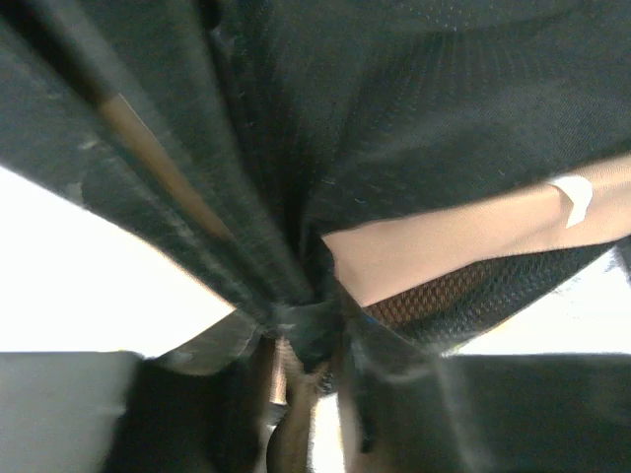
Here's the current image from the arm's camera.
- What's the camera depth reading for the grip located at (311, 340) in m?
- 0.090 m
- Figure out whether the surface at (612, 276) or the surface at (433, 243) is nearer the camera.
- the surface at (433, 243)
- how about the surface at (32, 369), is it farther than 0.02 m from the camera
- yes
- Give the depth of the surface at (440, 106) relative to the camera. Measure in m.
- 0.165 m
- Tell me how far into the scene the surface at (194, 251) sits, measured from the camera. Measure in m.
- 0.069 m
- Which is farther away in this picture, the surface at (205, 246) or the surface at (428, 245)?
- the surface at (428, 245)
